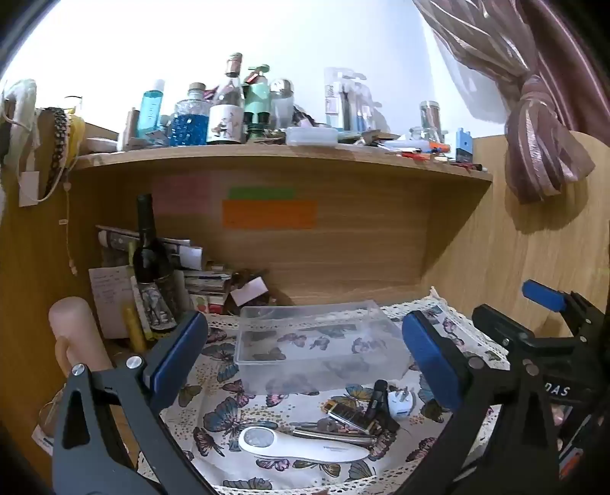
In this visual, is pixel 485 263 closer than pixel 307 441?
No

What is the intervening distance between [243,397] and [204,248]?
1.102ft

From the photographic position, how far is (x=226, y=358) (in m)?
0.358

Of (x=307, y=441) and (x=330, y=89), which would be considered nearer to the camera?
(x=307, y=441)

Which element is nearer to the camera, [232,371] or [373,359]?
[373,359]

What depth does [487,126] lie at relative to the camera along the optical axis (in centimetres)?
36.9

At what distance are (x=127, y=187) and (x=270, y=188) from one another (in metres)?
0.352

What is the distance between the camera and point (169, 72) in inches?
15.17

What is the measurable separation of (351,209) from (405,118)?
308 millimetres

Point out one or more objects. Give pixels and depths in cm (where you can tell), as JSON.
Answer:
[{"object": "white plug adapter", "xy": [400, 404], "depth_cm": 24.2}, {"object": "white handheld magnifier", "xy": [301, 446], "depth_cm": 20.2}, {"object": "dark wine bottle", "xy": [147, 248], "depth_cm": 30.8}, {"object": "gold-and-black lighter", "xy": [349, 413], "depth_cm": 25.0}, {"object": "butterfly cloth", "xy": [244, 415], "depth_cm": 24.9}, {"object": "clear plastic box", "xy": [317, 343]}]

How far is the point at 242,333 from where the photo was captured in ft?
1.115

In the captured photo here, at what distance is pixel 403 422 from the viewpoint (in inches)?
9.15

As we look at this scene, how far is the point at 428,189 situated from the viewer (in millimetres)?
561

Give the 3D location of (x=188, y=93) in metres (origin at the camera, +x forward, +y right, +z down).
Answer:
(0.276, -0.183, -0.239)

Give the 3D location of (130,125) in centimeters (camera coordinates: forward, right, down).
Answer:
(25.8, -27.8, -19.1)

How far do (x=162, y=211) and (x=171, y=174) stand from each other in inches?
3.42

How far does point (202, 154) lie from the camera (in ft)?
0.850

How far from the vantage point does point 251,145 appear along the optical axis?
269 millimetres
